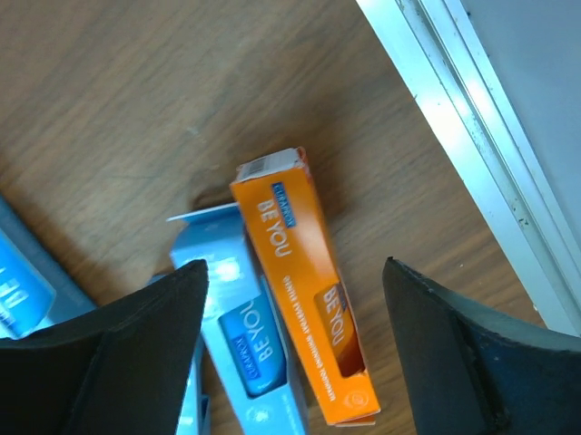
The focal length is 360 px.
The toothpaste box at column 41, row 298 sits 14 centimetres from the gripper's fingertips.
